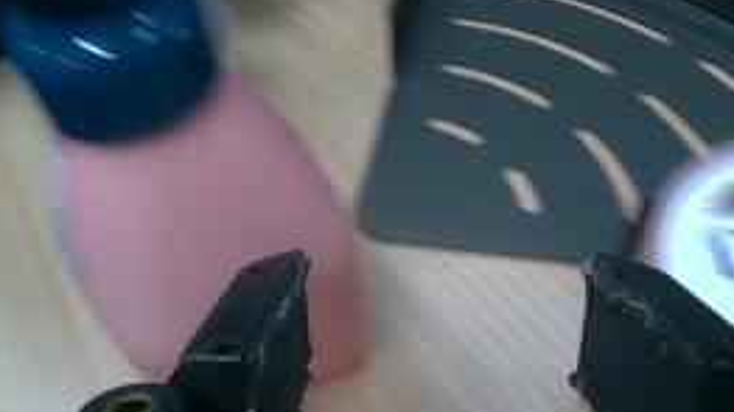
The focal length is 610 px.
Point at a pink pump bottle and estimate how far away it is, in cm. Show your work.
Pixel: (194, 194)
Edge pixels: (58, 191), (270, 109)
Apparent size = sqrt((270 - 58)**2 + (191 - 109)**2) = 227 px
Physical size ~ 5.5 cm
Depth = focal length * physical size / apparent size = 610 * 5.5 / 227 = 14.8 cm
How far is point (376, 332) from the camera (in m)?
0.218
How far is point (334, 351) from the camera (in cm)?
19.7
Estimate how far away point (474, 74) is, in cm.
29.6
